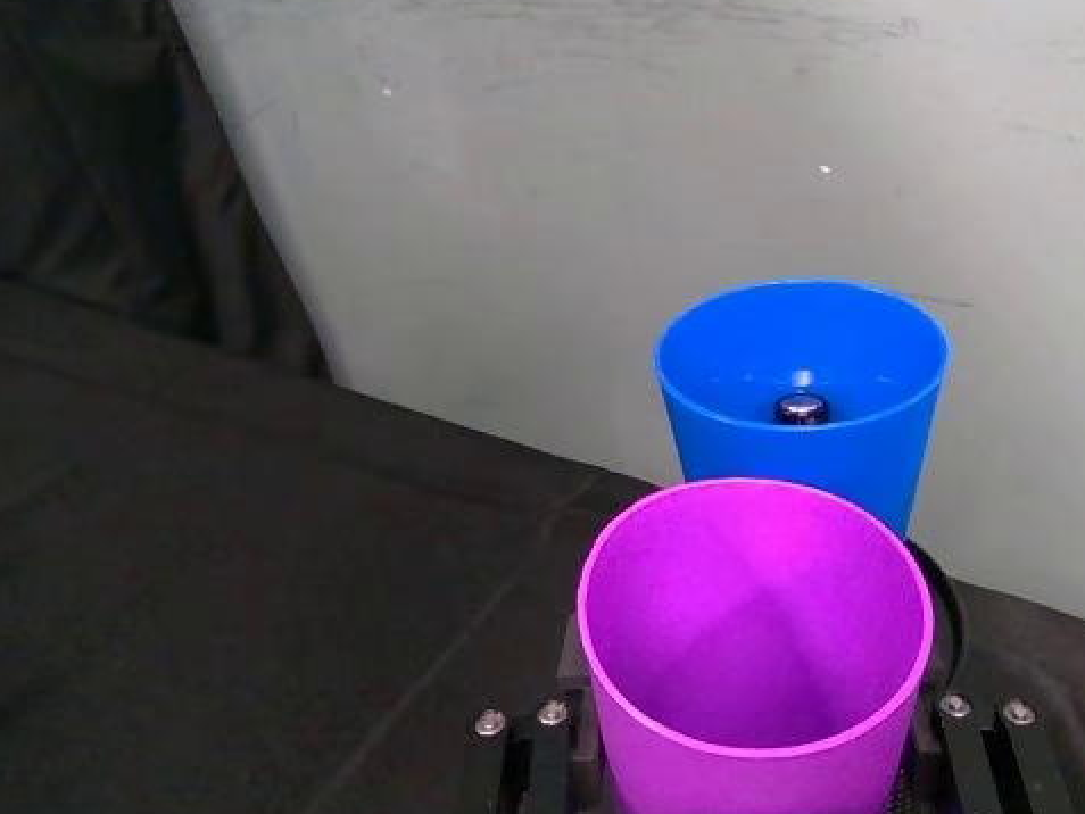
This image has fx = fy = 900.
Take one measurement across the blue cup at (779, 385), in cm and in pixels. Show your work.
Physical size: about 6.2 cm
Endpoints: (655, 356), (932, 422)
Size in pixels = sqrt((932 - 655)^2 + (422 - 356)^2) = 285 px
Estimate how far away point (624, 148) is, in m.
0.70
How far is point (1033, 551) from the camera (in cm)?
71.9
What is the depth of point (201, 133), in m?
0.84
